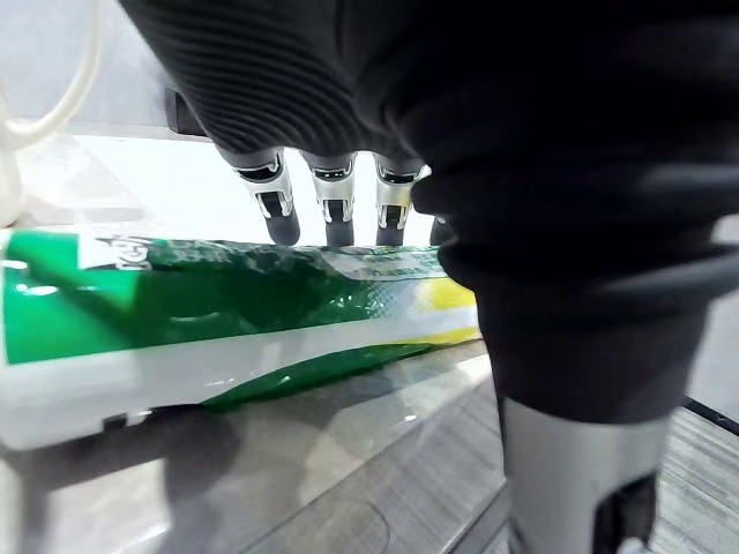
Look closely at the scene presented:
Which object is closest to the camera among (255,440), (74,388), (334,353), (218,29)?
(218,29)

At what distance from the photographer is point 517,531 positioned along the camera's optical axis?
0.204 feet

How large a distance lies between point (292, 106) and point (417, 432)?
0.096 m

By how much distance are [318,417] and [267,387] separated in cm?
1.9

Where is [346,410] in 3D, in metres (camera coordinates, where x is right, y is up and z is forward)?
(-0.011, -0.040, 0.116)

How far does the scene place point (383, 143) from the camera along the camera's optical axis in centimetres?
8.3

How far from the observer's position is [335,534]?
2.87 inches

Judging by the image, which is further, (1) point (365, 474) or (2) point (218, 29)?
(1) point (365, 474)

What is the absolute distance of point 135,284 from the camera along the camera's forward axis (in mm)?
77

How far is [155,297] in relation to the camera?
0.259 ft

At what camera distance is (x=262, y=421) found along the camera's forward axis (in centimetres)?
10.1

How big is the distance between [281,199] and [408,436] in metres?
0.088

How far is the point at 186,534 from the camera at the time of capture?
6.5 cm

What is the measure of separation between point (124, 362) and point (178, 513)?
33mm

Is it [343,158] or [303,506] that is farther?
[343,158]

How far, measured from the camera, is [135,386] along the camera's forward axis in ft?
0.259

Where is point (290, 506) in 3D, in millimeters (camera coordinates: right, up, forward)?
(-19, -46, 76)

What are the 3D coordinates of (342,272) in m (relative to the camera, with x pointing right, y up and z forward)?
(-0.013, 0.006, 0.116)

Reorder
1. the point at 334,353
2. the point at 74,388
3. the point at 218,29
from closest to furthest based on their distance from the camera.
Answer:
the point at 218,29 < the point at 74,388 < the point at 334,353

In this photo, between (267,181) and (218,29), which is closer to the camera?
(218,29)

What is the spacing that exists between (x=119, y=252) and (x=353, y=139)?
0.057 meters

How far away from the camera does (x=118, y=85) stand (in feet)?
1.153

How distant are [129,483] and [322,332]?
2.24 inches
